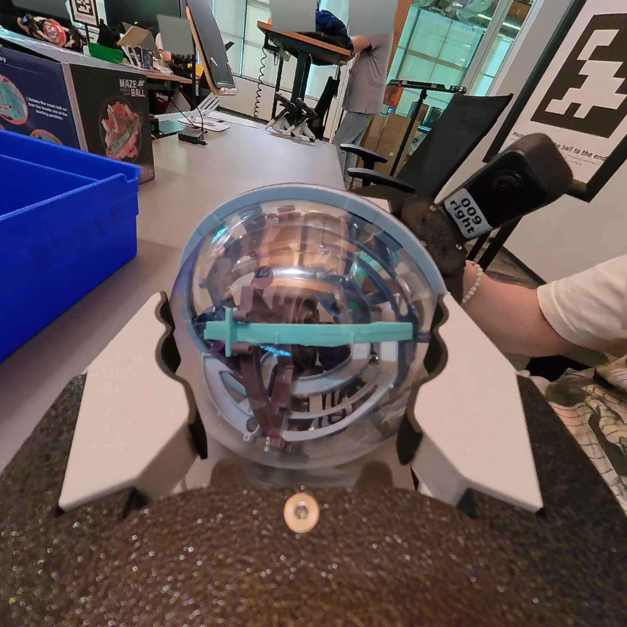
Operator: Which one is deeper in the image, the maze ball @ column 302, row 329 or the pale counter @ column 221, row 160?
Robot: It would be the pale counter.
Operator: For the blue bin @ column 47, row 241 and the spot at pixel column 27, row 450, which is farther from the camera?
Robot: Probably the blue bin @ column 47, row 241.
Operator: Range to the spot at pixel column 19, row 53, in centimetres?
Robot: Its depth is about 33 cm.
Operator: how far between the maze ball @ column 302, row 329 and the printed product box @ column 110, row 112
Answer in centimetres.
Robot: Around 52 cm, point to point.
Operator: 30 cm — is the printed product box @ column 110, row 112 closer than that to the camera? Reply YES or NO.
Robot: NO
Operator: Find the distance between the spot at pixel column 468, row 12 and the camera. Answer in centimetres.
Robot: About 463 cm.
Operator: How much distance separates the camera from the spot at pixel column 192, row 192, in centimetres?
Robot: I'd say 56 cm.
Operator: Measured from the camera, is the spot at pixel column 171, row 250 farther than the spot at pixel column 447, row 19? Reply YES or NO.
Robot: NO
